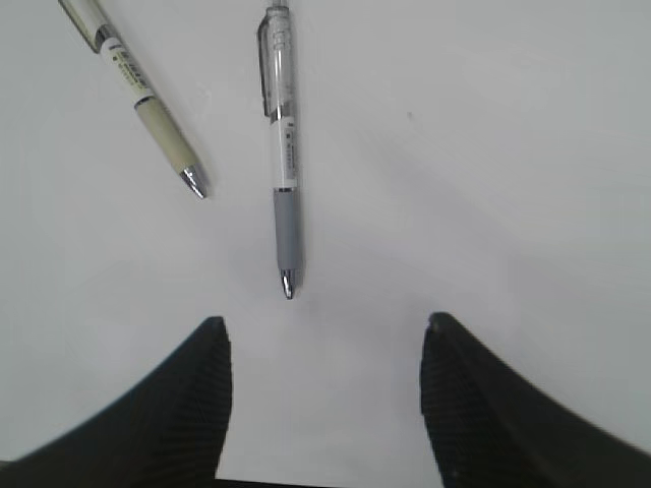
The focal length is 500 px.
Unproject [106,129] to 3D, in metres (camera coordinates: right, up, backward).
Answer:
(-0.114, 0.049, -0.260)

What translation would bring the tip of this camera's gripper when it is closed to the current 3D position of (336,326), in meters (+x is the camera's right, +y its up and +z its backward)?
(0.006, -0.027, -0.133)

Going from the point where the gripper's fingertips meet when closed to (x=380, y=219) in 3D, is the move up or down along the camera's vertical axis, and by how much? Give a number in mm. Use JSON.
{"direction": "up", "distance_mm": 28}

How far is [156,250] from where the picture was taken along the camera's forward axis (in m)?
0.265

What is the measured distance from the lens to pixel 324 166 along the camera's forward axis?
0.801ft

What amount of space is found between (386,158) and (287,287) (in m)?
0.080

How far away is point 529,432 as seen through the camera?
7.1cm

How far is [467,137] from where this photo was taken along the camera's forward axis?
0.231 meters

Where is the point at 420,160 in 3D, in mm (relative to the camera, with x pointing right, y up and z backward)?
(44, 31, -236)

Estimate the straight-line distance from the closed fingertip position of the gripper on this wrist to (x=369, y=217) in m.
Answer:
0.128

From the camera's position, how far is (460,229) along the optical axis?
23.7cm

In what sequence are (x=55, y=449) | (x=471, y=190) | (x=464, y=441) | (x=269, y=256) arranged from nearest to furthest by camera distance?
(x=55, y=449), (x=464, y=441), (x=471, y=190), (x=269, y=256)

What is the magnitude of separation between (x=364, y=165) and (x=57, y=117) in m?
0.163

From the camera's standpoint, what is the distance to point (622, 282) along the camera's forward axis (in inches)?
9.00

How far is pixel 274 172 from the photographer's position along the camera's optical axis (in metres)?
0.242

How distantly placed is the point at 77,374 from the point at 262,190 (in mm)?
153

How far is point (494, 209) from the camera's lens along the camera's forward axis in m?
0.234

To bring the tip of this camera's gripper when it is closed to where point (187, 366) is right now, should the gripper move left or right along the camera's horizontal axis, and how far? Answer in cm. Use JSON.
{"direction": "left", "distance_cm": 2.4}

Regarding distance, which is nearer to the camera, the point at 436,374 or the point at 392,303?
the point at 436,374

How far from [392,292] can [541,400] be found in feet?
0.546

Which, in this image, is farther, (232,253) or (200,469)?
(232,253)

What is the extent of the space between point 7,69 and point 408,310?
244 millimetres

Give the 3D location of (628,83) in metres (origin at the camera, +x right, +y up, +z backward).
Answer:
(0.130, 0.061, -0.217)

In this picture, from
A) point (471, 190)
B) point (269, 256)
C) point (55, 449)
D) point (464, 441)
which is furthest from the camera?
point (269, 256)

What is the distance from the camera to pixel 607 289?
23.0 cm

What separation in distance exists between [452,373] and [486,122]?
0.161 metres

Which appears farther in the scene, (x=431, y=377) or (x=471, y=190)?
(x=471, y=190)
